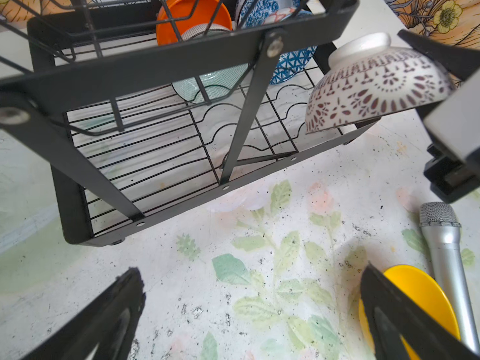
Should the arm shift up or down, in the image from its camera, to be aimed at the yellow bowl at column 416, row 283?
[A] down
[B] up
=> [A] down
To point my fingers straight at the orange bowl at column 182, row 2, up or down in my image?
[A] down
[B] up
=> [B] up
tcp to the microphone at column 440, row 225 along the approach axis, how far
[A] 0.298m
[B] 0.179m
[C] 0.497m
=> [B] 0.179m
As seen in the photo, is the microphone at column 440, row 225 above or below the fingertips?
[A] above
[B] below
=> [A] above
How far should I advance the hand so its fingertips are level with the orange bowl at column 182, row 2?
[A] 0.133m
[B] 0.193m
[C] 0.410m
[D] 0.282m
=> [D] 0.282m
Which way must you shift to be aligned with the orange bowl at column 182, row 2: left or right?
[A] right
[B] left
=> [B] left
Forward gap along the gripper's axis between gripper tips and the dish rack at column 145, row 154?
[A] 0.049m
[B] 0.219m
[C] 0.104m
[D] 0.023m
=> [B] 0.219m
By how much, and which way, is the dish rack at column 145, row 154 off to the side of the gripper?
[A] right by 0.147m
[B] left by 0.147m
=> [B] left by 0.147m
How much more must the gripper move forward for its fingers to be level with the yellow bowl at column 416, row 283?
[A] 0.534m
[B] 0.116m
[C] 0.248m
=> [B] 0.116m
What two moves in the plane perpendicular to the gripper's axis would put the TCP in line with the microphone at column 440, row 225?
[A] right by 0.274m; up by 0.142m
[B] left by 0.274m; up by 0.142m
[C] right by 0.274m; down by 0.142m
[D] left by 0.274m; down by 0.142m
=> [C] right by 0.274m; down by 0.142m
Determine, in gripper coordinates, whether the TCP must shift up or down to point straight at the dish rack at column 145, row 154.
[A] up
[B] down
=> [B] down
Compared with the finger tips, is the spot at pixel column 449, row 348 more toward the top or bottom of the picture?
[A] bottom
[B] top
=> [A] bottom
